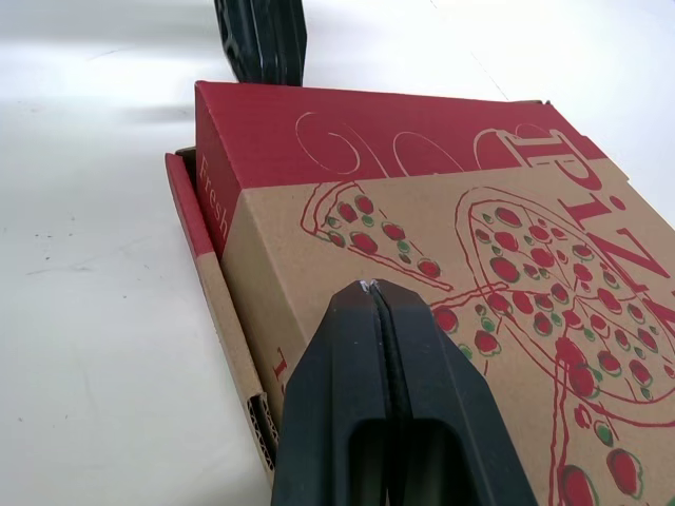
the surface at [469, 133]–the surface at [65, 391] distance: 18.5 centimeters
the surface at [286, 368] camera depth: 10.3 centimeters
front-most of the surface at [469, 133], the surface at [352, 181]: the surface at [352, 181]
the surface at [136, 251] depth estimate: 17.2 centimeters
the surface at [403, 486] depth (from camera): 6.4 centimeters
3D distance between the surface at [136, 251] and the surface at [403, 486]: 14.9 centimeters
